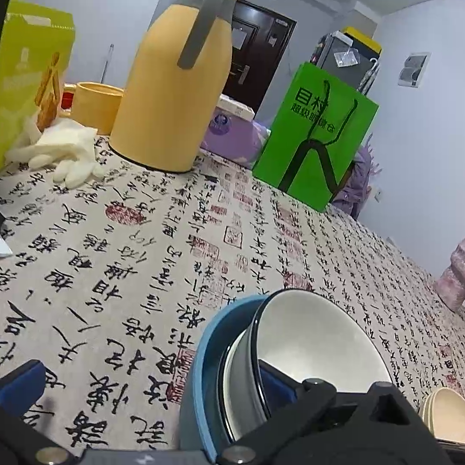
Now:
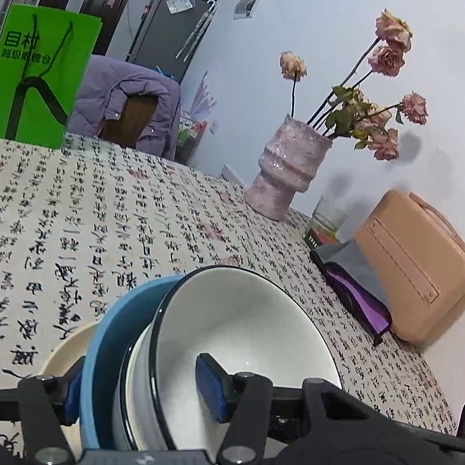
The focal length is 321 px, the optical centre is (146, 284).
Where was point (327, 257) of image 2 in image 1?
out of view
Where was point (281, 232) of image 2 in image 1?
[458, 323]
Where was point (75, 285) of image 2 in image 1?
[394, 357]
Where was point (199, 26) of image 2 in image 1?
[363, 84]
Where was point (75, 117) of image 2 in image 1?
hidden
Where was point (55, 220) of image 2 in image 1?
[362, 293]
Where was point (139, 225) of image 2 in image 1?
[400, 308]
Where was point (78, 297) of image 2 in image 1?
[398, 368]
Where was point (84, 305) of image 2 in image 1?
[402, 374]
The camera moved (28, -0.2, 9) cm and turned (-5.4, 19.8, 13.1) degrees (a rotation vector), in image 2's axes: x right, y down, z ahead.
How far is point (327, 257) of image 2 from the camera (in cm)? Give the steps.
In image 1: out of view, so can't triangulate
Depth by eye: about 60.0 cm
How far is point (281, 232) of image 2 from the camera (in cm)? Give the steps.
In image 1: (458, 323)
Lens distortion: too large to triangulate
Depth by eye: about 68.8 cm
